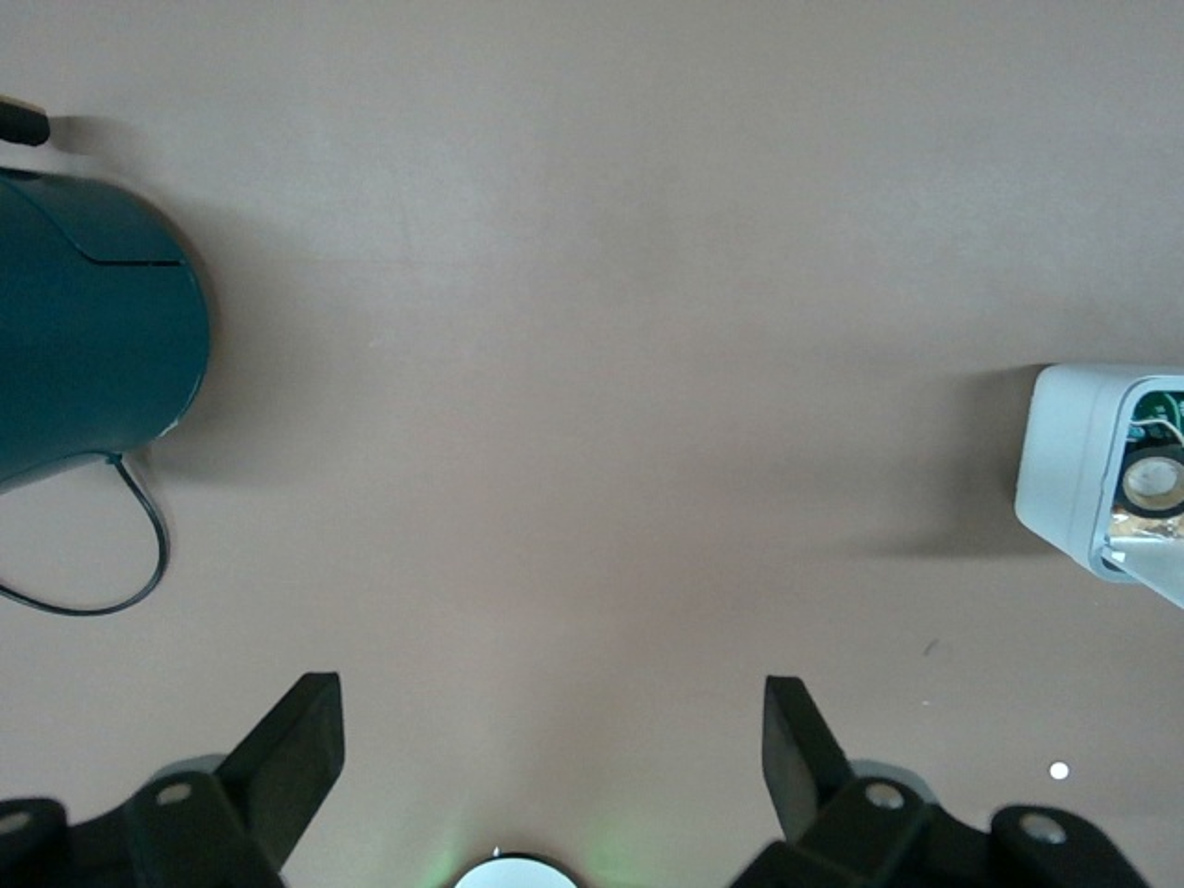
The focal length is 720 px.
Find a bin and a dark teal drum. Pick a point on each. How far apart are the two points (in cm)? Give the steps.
Bin: at (1083, 463), depth ≈ 51.8 cm
Dark teal drum: at (84, 326), depth ≈ 46.4 cm
Difference in the image plane ≈ 69.5 cm
Depth difference = 51.8 − 46.4 = 5.4 cm
Total distance = √(difference in the image plane² + depth difference²) = √(69.5² + 5.4²) = 69.7 cm
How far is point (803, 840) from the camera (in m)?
0.088
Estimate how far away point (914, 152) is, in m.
0.558
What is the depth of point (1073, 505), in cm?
52.8
